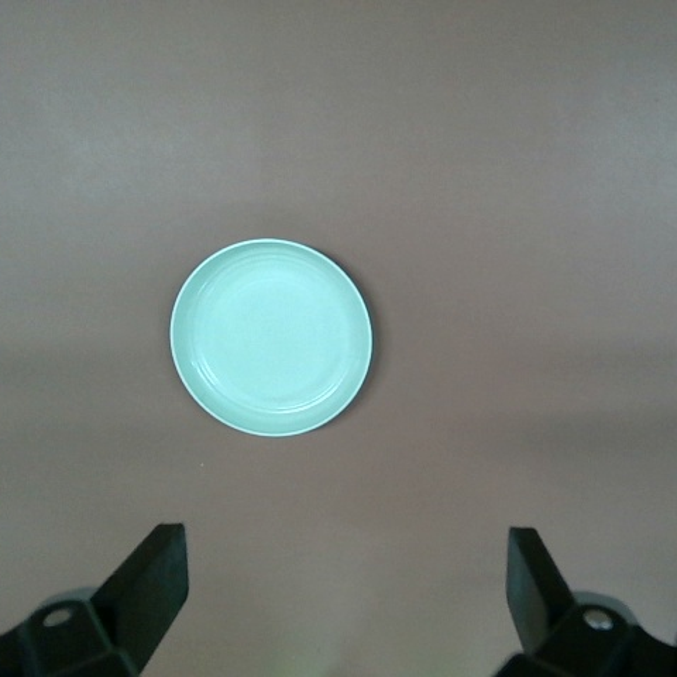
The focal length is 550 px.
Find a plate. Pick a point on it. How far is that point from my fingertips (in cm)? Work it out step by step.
Where the fingertips would meet: pixel (352, 539), depth: about 16.4 cm
Plate: pixel (270, 332), depth: about 55.5 cm
Ahead = object depth - fingertip depth = 55.5 - 16.4 = 39.1 cm
Right of the fingertips: about -11.0 cm
Down from the fingertips: about -6.8 cm
Straight-line distance = sqrt(ahead^2 + right^2 + down^2) = sqrt(39.1^2 + (-11.0)^2 + (-6.8)^2) = 41.2 cm
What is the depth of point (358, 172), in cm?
52.8
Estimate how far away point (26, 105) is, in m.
0.518
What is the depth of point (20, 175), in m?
0.532
